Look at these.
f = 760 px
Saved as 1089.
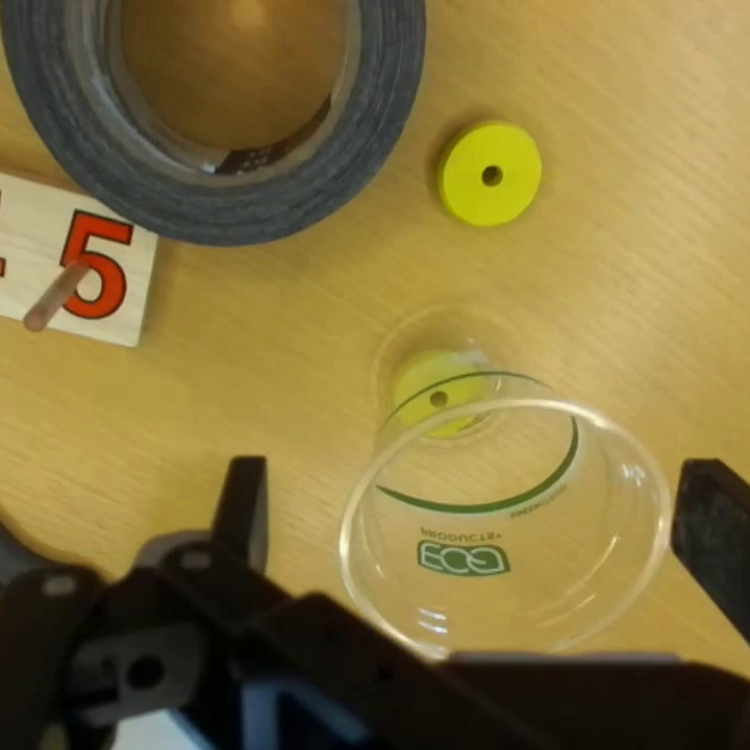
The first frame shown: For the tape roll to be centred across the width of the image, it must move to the right.
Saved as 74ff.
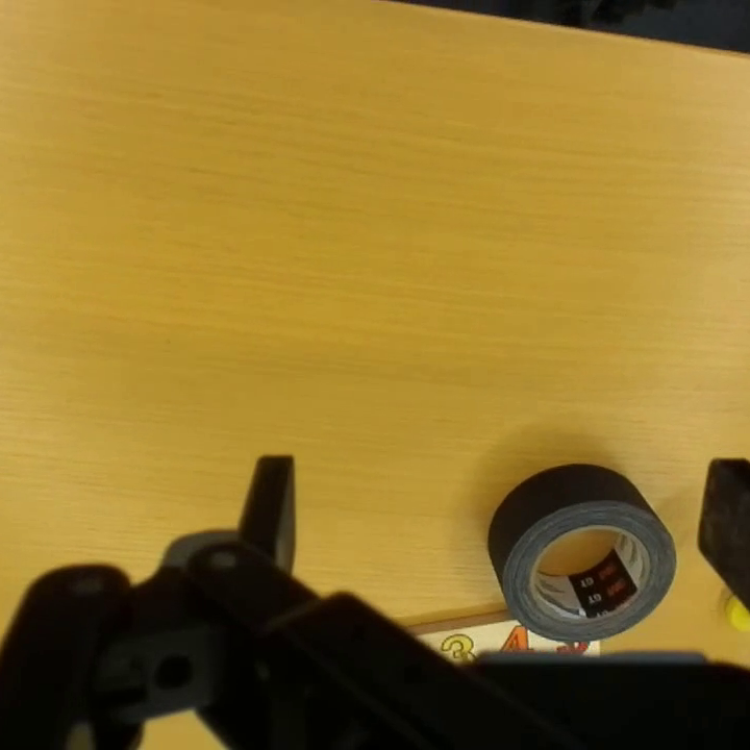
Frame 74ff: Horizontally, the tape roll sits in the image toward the right.
